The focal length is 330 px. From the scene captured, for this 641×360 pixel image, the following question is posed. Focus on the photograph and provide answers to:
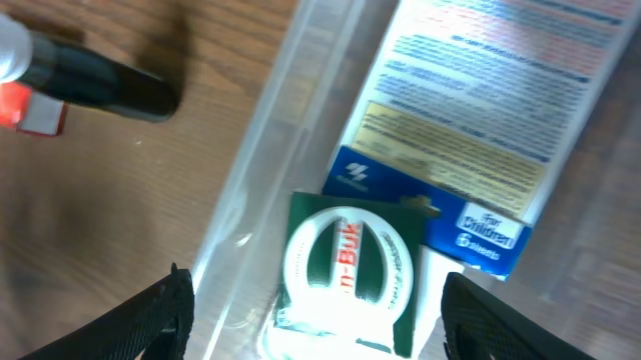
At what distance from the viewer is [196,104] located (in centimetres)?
23.0

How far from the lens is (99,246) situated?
0.813ft

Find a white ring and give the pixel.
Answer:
(346, 265)

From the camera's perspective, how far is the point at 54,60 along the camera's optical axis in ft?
0.51

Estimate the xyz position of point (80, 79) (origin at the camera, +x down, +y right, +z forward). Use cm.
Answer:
(-5.1, -12.2, 16.6)

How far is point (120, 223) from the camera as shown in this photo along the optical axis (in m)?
0.24

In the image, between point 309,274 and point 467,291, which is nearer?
point 467,291

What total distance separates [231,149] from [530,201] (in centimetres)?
17.6

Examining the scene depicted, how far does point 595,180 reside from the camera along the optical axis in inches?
6.74

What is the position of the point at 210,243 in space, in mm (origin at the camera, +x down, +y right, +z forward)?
(45, -74, 225)

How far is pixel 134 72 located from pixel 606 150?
27.1 cm

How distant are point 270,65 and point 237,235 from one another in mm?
117

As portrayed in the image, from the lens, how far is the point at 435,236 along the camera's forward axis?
0.16m

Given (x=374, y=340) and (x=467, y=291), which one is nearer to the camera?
(x=467, y=291)

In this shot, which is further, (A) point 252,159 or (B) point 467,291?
(A) point 252,159

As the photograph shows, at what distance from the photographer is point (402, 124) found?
0.16m

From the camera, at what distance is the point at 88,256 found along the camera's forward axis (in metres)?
0.25

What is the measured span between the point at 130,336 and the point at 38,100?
0.25 metres
